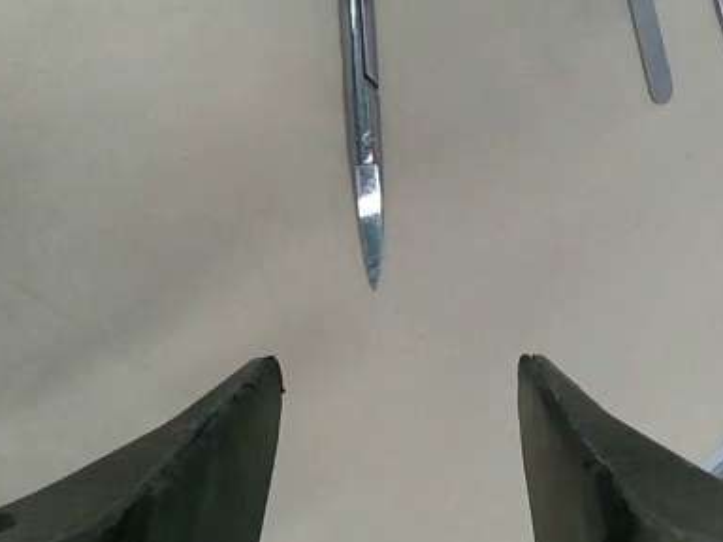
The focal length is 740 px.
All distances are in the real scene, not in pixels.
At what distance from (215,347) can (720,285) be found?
22.3cm

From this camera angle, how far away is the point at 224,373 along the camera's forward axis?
23.2 cm

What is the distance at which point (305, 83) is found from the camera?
0.220 m

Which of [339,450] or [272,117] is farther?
[339,450]

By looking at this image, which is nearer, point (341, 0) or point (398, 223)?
point (341, 0)

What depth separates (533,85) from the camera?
252 millimetres

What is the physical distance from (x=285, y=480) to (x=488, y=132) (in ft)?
0.445

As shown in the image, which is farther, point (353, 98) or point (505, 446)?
point (505, 446)

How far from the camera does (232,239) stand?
223 mm

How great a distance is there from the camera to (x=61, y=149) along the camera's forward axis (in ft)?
0.653

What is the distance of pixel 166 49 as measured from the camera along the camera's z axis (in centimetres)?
20.3

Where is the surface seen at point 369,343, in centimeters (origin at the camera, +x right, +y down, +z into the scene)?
(0.3, 2.4, 25.0)

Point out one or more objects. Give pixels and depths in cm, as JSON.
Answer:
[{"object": "lone scissors", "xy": [358, 70], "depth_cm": 22.4}]

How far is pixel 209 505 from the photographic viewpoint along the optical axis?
4.04 inches

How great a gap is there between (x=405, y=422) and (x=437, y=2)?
0.143 meters

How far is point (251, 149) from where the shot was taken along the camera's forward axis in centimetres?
21.8

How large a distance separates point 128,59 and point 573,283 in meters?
0.176

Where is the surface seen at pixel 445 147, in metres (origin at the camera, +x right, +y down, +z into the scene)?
(0.028, -0.041, 0.244)
